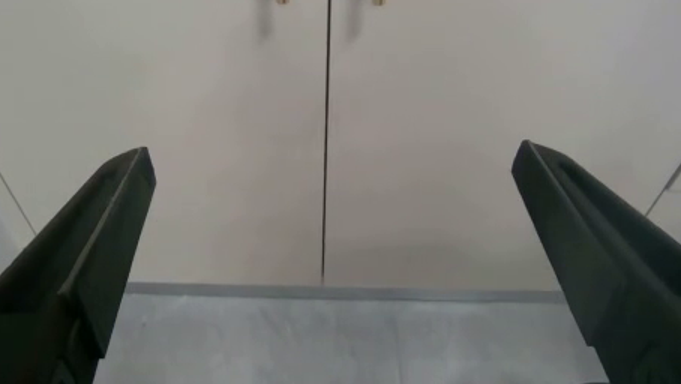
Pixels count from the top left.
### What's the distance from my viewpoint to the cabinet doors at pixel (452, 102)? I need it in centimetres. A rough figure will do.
48

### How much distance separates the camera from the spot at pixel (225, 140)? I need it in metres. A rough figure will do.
0.50

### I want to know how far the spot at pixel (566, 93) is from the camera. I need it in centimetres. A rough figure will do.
48

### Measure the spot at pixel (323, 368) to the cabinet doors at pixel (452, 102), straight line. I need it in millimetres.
441

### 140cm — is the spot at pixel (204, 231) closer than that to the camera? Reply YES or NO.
YES

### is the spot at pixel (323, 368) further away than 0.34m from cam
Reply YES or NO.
YES

